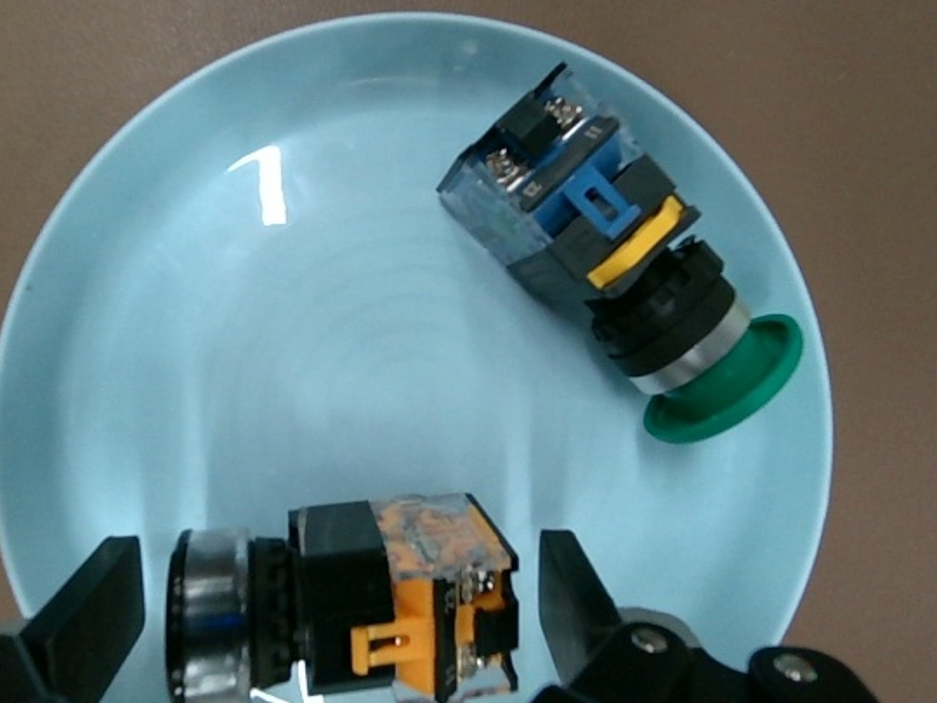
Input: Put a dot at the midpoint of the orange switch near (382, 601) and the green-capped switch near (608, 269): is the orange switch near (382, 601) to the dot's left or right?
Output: Left.
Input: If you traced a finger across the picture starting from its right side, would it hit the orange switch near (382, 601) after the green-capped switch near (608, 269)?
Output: Yes.
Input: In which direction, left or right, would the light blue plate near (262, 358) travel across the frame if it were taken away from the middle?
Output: Left.
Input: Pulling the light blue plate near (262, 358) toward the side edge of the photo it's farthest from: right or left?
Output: Right.
